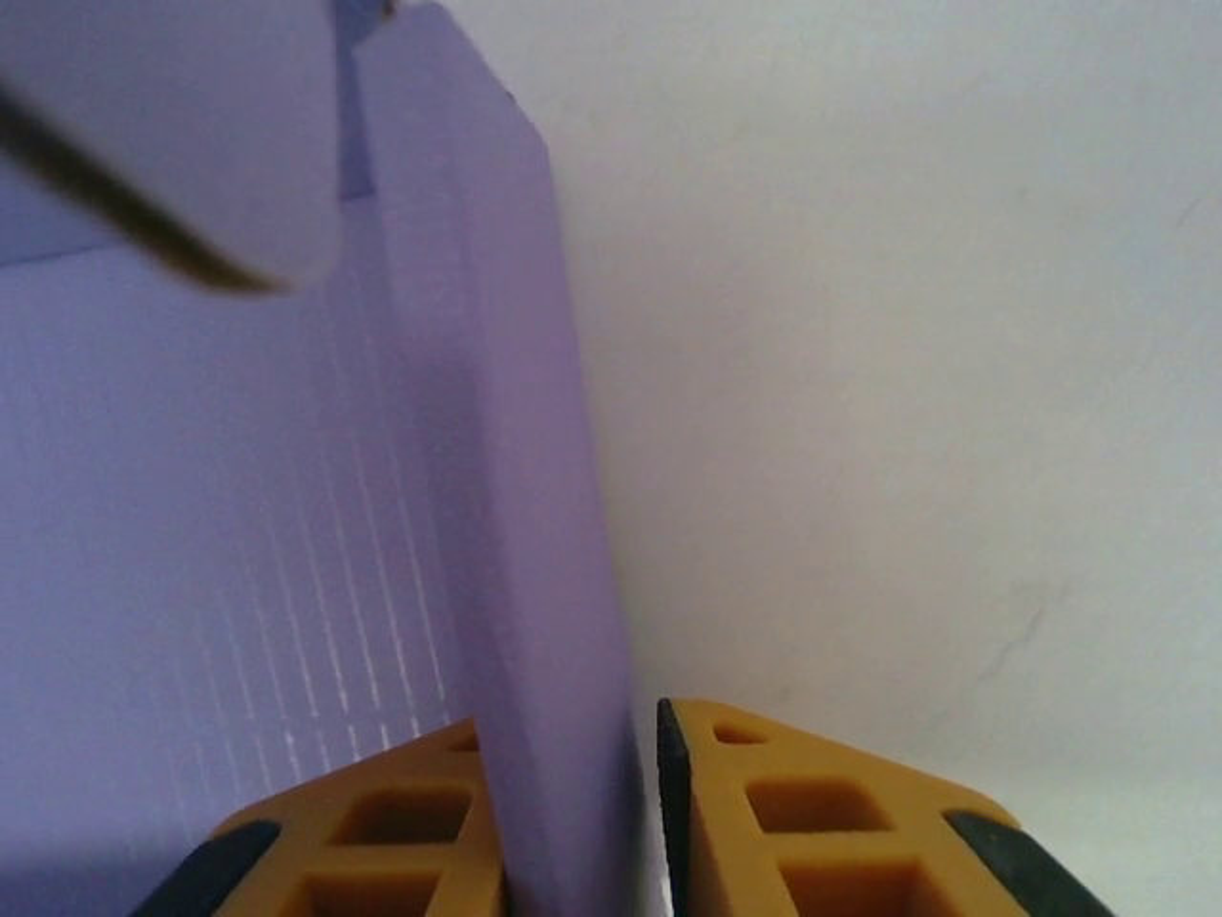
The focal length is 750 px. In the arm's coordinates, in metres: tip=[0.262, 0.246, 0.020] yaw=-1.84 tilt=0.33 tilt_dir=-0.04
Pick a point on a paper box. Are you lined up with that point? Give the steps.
Paper box: pixel (231, 575)
Going straight down, the gripper lands at: (622, 740)
Offset right in the picture ≈ -0.054 m
Offset up in the picture ≈ 0.018 m
Picture right, in the arm's axes = (cos(yaw), sin(yaw)) = (cos(-1.84), sin(-1.84)) = (-0.266, -0.964)
Picture up, in the arm's axes = (-sin(yaw), cos(yaw)) = (0.964, -0.266)
Move = offset right * picture right + offset up * picture up = -0.054 * (-0.266, -0.964) + 0.018 * (0.964, -0.266) = (0.032, 0.047) m
Goal = tip + move = (0.262, 0.246) + (0.032, 0.047) = (0.294, 0.293) m
Distance to move = sqrt(0.032^2 + 0.047^2) = 0.057 m
Lined up (within 0.02 m)? 0.057 >= 0.02, so no
